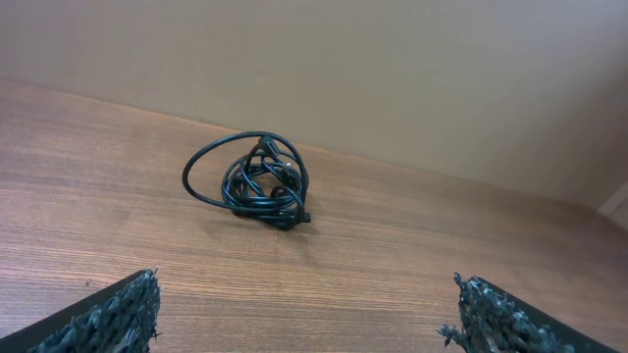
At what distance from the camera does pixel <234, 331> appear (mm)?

Pixel <234, 331> has a depth from the camera of 263 mm.

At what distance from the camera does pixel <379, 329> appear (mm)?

Pixel <379, 329> has a depth from the camera of 310 mm.

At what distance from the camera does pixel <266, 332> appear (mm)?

Pixel <266, 332> has a depth from the camera of 271 mm.

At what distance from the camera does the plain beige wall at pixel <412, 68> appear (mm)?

The plain beige wall at pixel <412, 68> has a depth from the camera of 604 mm.

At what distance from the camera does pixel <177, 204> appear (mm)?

Pixel <177, 204> has a depth from the camera of 374 mm.

